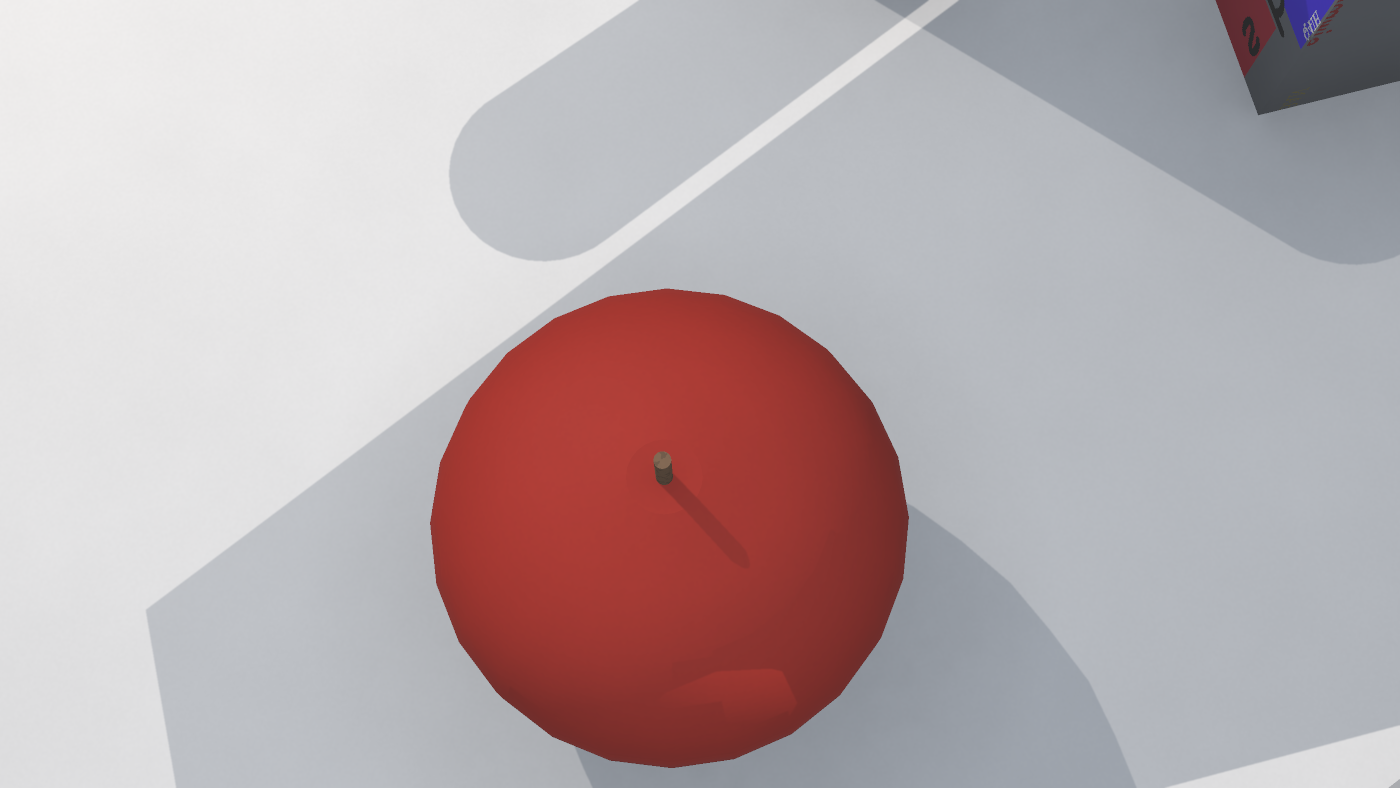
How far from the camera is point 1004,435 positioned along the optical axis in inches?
13.11

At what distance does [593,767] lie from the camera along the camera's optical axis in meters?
0.32

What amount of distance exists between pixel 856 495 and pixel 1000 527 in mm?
69

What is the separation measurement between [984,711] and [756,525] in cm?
8.4

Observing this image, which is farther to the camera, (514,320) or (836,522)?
(514,320)

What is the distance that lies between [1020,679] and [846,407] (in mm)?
76

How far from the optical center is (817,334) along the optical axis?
339mm

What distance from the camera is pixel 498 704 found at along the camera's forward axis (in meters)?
0.32

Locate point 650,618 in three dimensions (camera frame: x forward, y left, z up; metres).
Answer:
(0.257, 0.007, -0.032)

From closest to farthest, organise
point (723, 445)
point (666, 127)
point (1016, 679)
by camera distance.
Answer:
point (723, 445), point (1016, 679), point (666, 127)

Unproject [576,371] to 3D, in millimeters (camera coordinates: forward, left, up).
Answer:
(268, 19, 3)

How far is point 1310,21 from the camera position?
1.040 feet

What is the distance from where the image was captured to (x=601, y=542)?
10.13 inches

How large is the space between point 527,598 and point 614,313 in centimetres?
4.7

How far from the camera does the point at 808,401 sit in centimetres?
26.9

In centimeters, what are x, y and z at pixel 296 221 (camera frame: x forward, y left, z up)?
(34.6, 7.8, 3.3)

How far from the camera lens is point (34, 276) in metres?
0.34

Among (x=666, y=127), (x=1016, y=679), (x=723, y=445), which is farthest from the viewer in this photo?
(x=666, y=127)

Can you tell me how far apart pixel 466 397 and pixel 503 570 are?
0.256 feet

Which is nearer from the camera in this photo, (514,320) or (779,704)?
(779,704)

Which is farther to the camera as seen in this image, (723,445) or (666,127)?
(666,127)

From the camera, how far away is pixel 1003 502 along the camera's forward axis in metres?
0.33

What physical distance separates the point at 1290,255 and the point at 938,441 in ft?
0.26
